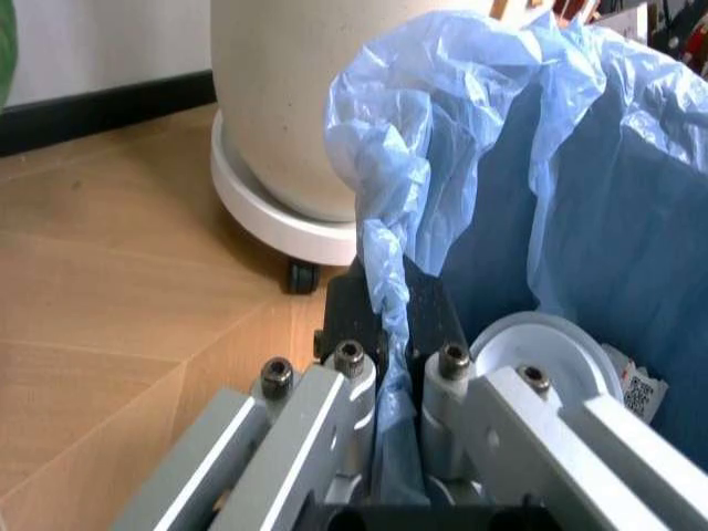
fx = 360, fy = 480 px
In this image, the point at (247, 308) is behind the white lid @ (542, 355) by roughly 359 millimetres.
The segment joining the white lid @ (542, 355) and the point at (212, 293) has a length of 489 millimetres.
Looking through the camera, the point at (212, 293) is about 568 millimetres away.
